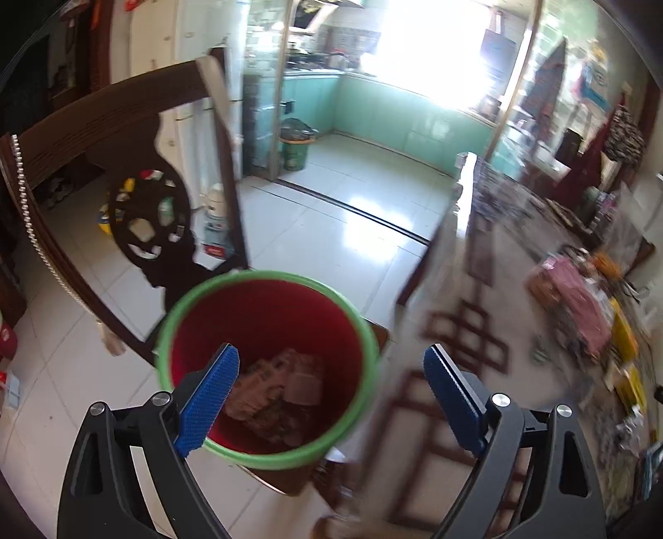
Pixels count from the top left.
Q: Need to know the nearer one: pixel (340, 287) or the red bucket at (265, 328).
A: The red bucket at (265, 328).
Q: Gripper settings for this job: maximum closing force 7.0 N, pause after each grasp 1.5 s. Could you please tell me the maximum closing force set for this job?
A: 7.0 N
Q: Is it pixel (349, 491) or pixel (471, 438) that's farther from the camera?
A: Pixel (349, 491).
Q: For pixel (355, 127) and pixel (362, 244), how much farther from the camera is the first? Report lengths in centimetres.
A: About 104.8 cm.
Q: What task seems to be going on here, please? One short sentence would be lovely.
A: The gripper seems to be picking up or placing items in a round tub on a chair.
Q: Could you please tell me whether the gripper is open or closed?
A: It is open.
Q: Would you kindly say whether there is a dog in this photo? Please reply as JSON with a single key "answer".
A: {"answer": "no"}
Q: Distance of pixel (494, 191) from the lens? Report lengths in centimetres.
A: About 48.1 cm.
